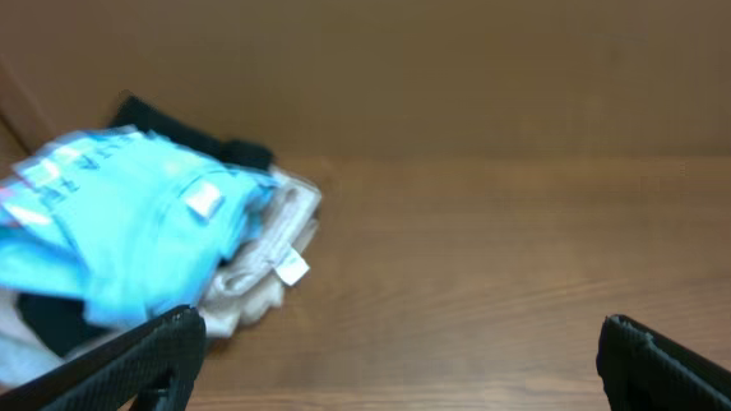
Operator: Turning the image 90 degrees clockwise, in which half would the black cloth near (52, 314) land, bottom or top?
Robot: top
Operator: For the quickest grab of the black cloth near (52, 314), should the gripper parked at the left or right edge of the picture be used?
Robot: left
